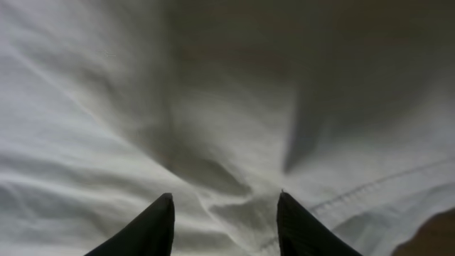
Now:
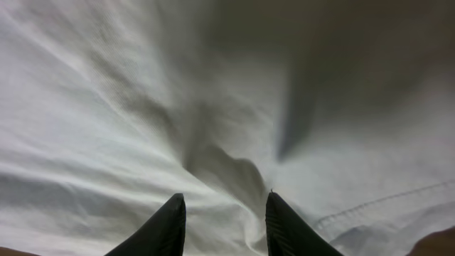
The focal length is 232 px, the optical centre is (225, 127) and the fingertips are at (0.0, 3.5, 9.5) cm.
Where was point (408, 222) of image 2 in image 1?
[410, 203]
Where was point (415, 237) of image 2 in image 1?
[417, 220]
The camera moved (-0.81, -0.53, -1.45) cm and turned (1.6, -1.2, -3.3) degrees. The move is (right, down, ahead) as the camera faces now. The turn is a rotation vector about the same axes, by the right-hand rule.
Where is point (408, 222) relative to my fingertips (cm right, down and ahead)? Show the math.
In image 1: (410, 203)
Lens distortion: small
Without the rotation = (410, 203) rotated by (-1.6, 1.2, 3.3) degrees = (415, 223)
Disparity in x = 415 - 408 = 7 px, too small to triangulate
Depth ≈ 13.7 cm
Right of the camera ≈ 11.0 cm
Down from the camera ≈ 5.7 cm
From the fingertips = (right, down, depth) - fingertips = (11.0, 5.7, 13.7) - (0.0, 3.5, 9.5) = (11.0, 2.2, 4.2) cm
If I closed now, would that point be between the fingertips? no
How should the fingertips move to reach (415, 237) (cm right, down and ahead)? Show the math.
In image 1: (417, 220)
Lens distortion: small
Without the rotation = (417, 220) rotated by (-1.6, 1.2, 3.3) degrees = (422, 241)
Disparity in x = 422 - 415 = 7 px, too small to triangulate
Depth ≈ 14.7 cm
Right of the camera ≈ 12.2 cm
Down from the camera ≈ 7.1 cm
From the fingertips = (right, down, depth) - fingertips = (12.2, 7.1, 14.7) - (0.0, 3.5, 9.5) = (12.2, 3.6, 5.2) cm
If I closed now, would that point be between the fingertips? no
